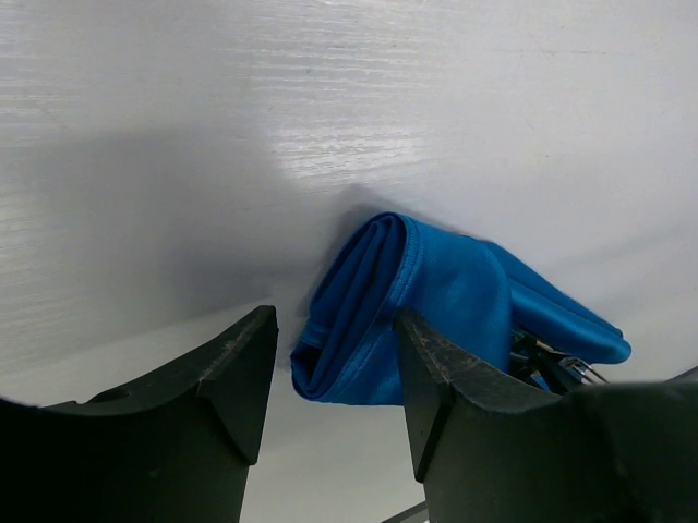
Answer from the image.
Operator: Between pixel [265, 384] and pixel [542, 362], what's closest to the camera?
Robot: I'd say pixel [265, 384].
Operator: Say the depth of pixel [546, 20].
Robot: Around 5.9 in.
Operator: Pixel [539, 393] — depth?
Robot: The camera is 2.8 in from pixel [539, 393].
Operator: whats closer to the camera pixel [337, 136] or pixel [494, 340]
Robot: The nearer one is pixel [337, 136].
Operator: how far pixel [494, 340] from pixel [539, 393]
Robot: 4.8 in
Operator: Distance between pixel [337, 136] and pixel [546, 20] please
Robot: Looks like 3.4 in.
